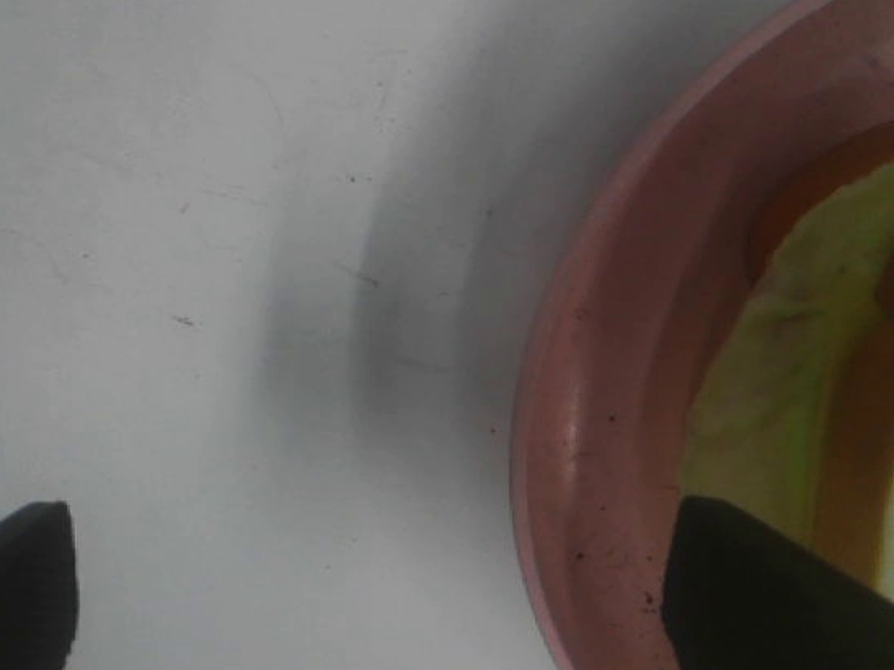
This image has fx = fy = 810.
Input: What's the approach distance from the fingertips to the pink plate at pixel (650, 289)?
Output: Around 75 millimetres forward.
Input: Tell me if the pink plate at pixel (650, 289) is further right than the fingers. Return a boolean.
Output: true
